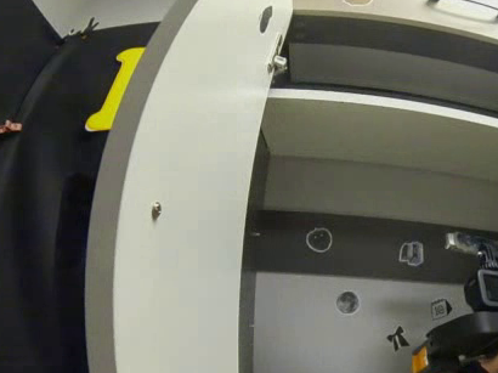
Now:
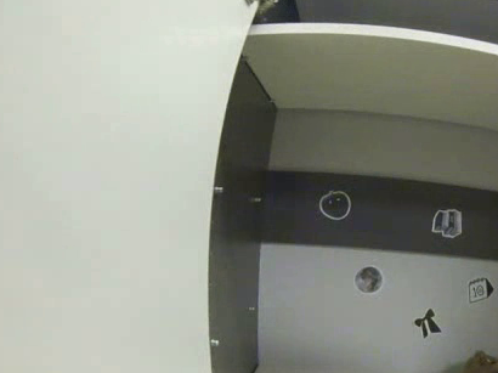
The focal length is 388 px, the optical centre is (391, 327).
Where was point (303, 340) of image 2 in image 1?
[293, 354]
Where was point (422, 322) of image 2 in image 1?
[393, 338]
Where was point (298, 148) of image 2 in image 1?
[288, 191]
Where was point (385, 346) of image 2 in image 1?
[362, 359]
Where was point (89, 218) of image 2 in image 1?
[195, 228]
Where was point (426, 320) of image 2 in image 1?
[397, 335]
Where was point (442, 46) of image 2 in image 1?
[407, 113]
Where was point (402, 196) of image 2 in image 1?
[373, 231]
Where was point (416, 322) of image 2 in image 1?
[388, 338]
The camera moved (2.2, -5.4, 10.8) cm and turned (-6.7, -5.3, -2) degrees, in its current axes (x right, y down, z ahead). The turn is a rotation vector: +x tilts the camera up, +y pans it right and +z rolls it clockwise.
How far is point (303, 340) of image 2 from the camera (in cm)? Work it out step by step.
In image 1: (293, 354)
Lens distortion: too large to triangulate
Estimated depth ~ 59.2 cm
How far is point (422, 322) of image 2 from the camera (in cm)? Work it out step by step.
In image 1: (393, 338)
Lens distortion: small
Corrected for the turn = (393, 338) rotated by (6.7, 5.3, 2) degrees = (430, 293)
Shift in y = 293 - 322 = -29 px
Pixels from centre = 293 - 327 = -34 px
Depth = (focal length * move down - pixels from centre * move ahead) / shift = (388 * (-5.4) - (-34) * 10.8) / (-29) = (-2095.2 - (-367.2)) / (-29) = -1728 / (-29) = 59.6 cm
